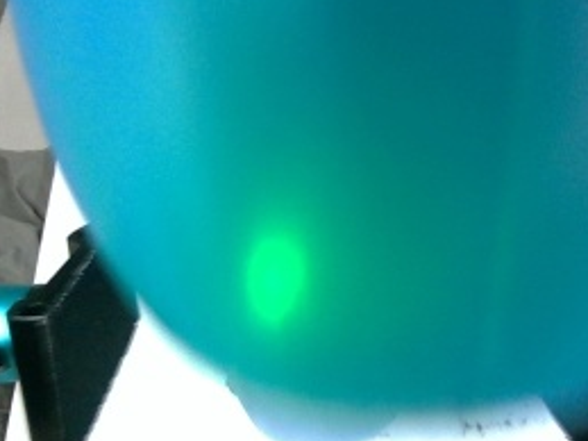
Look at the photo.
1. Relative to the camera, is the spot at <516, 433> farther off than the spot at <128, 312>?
Yes
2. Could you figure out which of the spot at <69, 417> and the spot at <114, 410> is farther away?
spot at <114, 410>
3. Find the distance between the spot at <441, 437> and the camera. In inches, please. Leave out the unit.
9.3
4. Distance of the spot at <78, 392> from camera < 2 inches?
No
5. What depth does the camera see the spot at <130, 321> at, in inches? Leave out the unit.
3.9
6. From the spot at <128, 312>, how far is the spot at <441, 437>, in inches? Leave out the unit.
7.5
